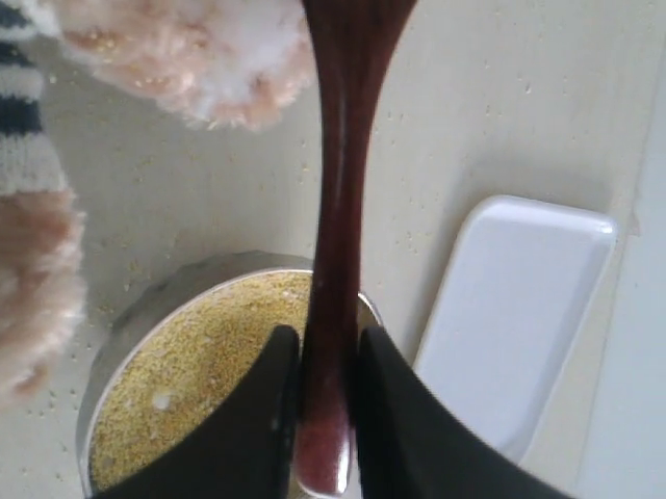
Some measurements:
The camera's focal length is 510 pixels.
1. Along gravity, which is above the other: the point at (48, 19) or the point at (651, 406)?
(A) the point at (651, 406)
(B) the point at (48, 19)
B
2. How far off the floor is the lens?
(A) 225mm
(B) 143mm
A
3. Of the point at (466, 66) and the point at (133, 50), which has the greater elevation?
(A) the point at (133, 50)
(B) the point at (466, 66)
A
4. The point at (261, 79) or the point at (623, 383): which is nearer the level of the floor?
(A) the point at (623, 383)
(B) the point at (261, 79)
A
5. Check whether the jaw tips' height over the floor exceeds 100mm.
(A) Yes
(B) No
A
